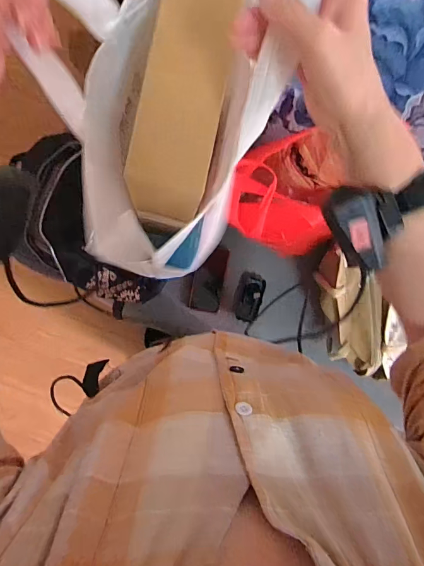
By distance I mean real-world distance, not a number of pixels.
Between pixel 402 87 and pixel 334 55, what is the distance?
1.765 feet

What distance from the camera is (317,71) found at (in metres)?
0.266

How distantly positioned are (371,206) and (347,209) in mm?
17

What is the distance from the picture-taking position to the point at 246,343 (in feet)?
1.393

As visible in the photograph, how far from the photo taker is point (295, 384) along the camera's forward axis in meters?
0.305

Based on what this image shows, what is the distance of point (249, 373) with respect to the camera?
31.1 cm

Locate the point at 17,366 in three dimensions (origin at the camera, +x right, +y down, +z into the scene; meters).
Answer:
(-0.725, 0.310, 1.388)

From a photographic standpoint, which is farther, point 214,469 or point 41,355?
point 41,355

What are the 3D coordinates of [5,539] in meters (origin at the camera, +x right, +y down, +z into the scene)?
(-0.108, 0.134, 0.194)

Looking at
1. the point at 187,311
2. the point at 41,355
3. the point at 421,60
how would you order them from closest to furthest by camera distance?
the point at 421,60 → the point at 187,311 → the point at 41,355

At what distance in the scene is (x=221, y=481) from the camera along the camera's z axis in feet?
0.761

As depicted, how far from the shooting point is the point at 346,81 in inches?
10.24

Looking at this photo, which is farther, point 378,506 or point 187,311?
point 187,311

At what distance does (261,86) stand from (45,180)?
582mm

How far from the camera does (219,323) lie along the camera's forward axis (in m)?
0.922

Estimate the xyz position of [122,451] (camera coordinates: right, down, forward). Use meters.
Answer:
(-0.059, 0.111, 0.245)

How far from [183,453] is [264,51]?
31.0 centimetres

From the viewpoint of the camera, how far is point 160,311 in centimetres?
91.4

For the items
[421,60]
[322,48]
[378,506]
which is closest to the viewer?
[378,506]

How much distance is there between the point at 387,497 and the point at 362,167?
23.0 cm

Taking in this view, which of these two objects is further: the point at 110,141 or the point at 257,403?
the point at 110,141

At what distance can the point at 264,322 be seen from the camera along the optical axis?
36.07 inches

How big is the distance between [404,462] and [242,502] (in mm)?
109
